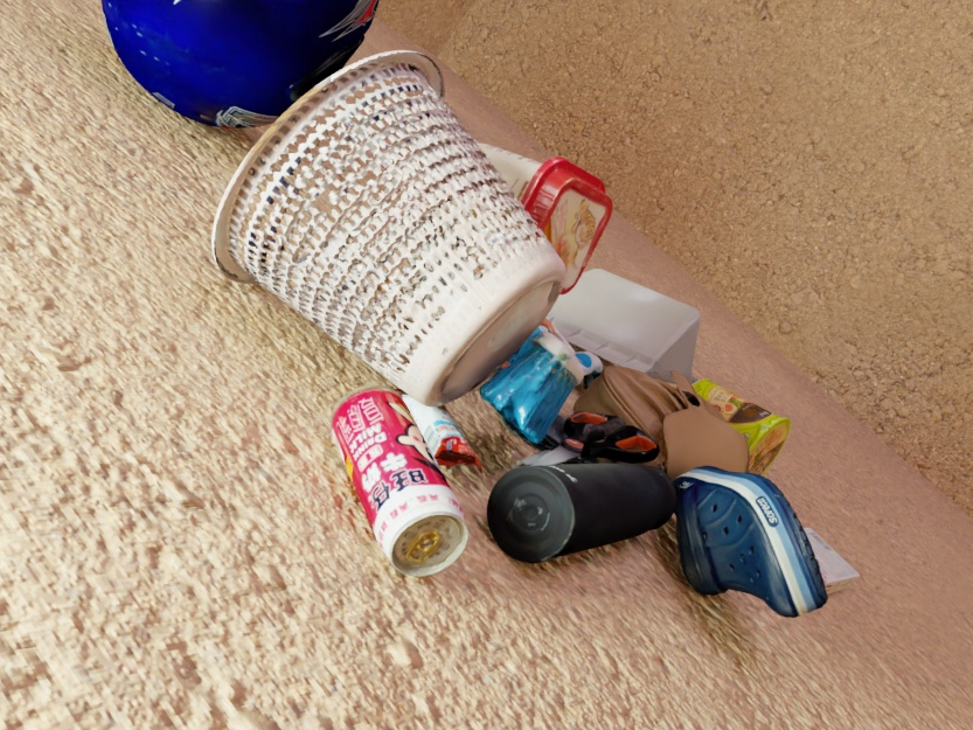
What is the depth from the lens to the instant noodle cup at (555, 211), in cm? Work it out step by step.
Edges: (480, 142), (565, 293)
True size across the line of sight ≈ 15.4 cm
Size in pixels = sqrt((565 - 480)^2 + (293 - 142)^2) = 173 px
Focal length ≈ 1070 px
Depth = focal length * true size / size in pixels = 1070 * 15.4 / 173 = 95.2 cm
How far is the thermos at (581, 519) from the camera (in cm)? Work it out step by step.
Edges: (486, 516), (676, 506)
True size across the line of sight ≈ 15.1 cm
Size in pixels = sqrt((676 - 486)^2 + (516 - 506)^2) = 190 px
Depth = focal length * true size / size in pixels = 1070 * 15.1 / 190 = 85.0 cm
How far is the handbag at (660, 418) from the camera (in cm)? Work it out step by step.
Edges: (604, 367), (747, 470)
True size across the line of sight ≈ 18.7 cm
Size in pixels = sqrt((747 - 604)^2 + (470 - 367)^2) = 176 px
Depth = focal length * true size / size in pixels = 1070 * 18.7 / 176 = 113.7 cm
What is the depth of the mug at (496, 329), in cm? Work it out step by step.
Edges: (562, 264), (425, 402)
True size across the line of sight ≈ 18.2 cm
Size in pixels = sqrt((562 - 425)^2 + (402 - 264)^2) = 194 px
Depth = focal length * true size / size in pixels = 1070 * 18.2 / 194 = 100.4 cm
